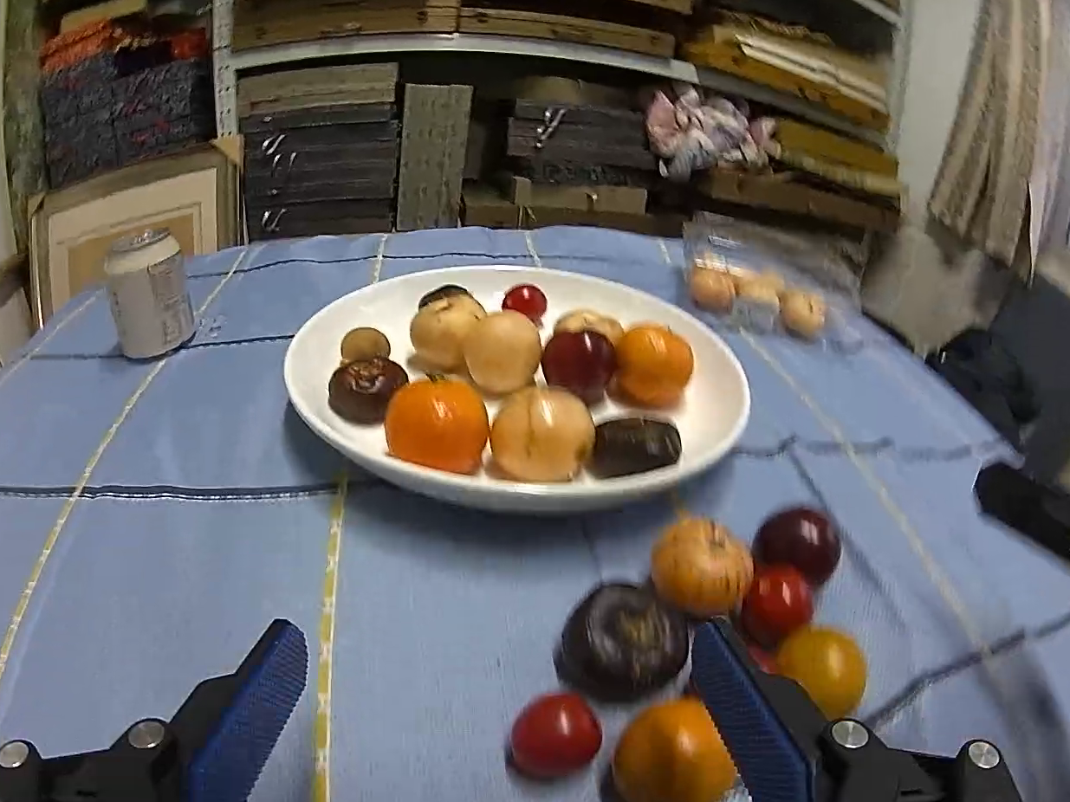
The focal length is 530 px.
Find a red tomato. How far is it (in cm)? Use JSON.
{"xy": [558, 735], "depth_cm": 14.0}
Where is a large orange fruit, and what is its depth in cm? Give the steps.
Pixel: (437, 423)
Endpoints: (385, 414), (488, 432)
Size in pixels = sqrt((488 - 385)**2 + (432 - 414)**2) = 105 px
Actual size ~ 4.5 cm
Depth = focal length * actual size / size in pixels = 530 * 4.5 / 105 = 22.7 cm
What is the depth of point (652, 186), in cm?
121.0
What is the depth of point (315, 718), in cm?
15.9
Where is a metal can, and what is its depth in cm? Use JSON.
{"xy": [144, 266], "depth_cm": 29.0}
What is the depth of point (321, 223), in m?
1.19
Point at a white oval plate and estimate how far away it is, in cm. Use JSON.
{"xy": [712, 415], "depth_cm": 27.5}
